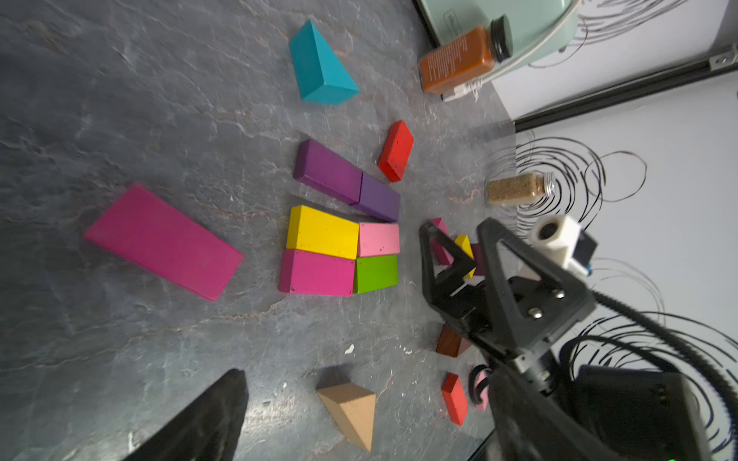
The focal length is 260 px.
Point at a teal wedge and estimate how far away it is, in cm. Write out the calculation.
Pixel: (319, 65)
Opposite edges: (297, 82), (335, 55)
Span in pixels = sqrt((335 - 297)^2 + (82 - 55)^2) = 47 px
True span ≈ 3.5 cm
Depth = focal length * true span / span in pixels = 260 * 3.5 / 47 = 19.4 cm
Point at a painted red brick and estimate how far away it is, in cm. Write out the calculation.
Pixel: (396, 151)
Opposite edges: (387, 178), (405, 124)
Span in pixels = sqrt((405 - 387)^2 + (178 - 124)^2) = 57 px
True span ≈ 6.5 cm
Depth = focal length * true span / span in pixels = 260 * 6.5 / 57 = 29.6 cm
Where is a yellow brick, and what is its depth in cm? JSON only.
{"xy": [321, 231], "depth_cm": 19.7}
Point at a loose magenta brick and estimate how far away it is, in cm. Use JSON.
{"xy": [162, 240], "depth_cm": 12.4}
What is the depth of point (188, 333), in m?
0.14
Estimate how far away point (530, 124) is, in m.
0.78
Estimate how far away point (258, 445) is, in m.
0.17
